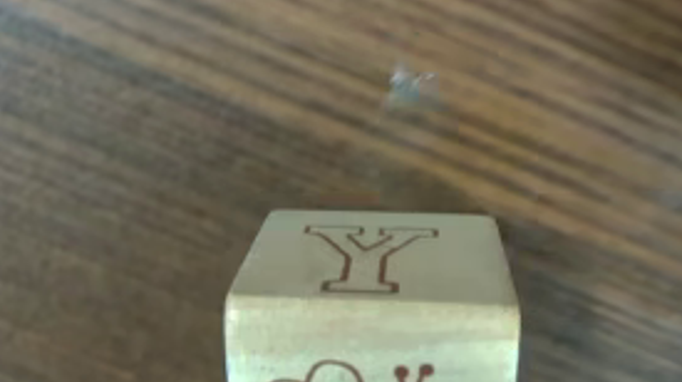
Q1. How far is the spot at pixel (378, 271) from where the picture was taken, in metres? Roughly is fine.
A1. 0.09 m or so.

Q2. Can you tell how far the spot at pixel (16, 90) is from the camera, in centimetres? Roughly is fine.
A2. It's about 11 cm away.

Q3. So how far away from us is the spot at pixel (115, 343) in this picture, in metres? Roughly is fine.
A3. Estimated at 0.12 m.

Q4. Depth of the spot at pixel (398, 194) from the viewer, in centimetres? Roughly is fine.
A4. Depth: 11 cm.

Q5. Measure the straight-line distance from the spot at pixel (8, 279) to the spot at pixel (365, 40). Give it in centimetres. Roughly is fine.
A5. Straight line: 6 cm.

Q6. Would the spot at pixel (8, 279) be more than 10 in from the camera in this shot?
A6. No

